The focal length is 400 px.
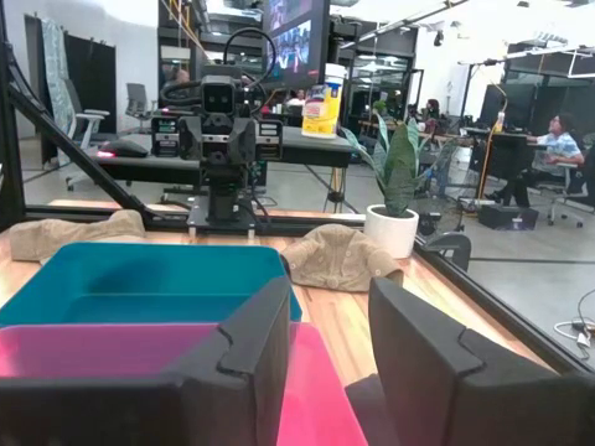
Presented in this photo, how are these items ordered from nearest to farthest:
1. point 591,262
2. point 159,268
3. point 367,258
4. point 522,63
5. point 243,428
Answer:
point 243,428
point 159,268
point 367,258
point 591,262
point 522,63

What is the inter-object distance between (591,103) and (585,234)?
4.668 feet

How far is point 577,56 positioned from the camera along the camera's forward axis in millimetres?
4426

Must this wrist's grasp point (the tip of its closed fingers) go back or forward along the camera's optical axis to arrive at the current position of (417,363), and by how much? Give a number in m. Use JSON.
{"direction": "back", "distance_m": 0.034}

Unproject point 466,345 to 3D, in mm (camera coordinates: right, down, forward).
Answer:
(28, 21, 67)

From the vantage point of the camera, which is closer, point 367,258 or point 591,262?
point 367,258

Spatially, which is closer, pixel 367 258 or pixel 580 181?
pixel 367 258

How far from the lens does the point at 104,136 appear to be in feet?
14.933

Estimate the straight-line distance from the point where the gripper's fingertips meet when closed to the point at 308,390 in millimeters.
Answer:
257

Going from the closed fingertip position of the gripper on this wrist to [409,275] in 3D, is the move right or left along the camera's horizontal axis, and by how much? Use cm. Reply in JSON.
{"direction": "right", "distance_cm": 17.1}

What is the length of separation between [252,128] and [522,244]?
148.99 inches

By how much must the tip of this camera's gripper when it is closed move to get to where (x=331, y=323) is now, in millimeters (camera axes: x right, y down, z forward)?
(31, 103, 376)

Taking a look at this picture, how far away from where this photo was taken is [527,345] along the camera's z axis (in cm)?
48.1

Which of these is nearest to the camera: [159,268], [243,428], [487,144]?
[243,428]

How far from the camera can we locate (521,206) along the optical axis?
426.0 cm

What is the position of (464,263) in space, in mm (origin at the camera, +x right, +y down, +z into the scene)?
(306, 74, 738)

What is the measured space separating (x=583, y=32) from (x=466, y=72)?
1.208 metres

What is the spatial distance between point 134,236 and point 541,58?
208.63 inches

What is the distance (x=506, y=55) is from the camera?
466.4 centimetres

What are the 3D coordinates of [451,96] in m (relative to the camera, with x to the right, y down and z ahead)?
(1.923, -1.584, 5.011)

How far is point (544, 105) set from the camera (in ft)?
14.657

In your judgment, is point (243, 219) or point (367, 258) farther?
point (243, 219)

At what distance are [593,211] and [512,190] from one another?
1115 mm

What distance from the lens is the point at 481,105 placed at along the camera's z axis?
4675 millimetres

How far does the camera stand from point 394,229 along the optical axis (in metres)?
0.706

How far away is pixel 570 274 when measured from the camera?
309.1 cm

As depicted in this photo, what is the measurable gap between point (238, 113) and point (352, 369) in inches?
15.78
